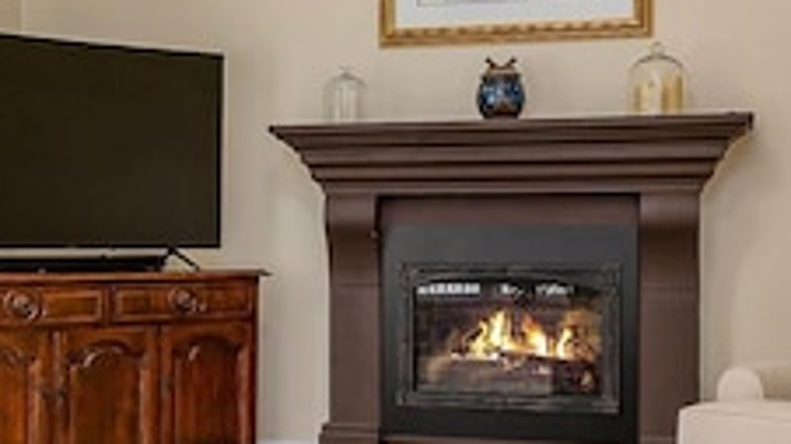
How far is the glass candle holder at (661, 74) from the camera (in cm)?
554.3
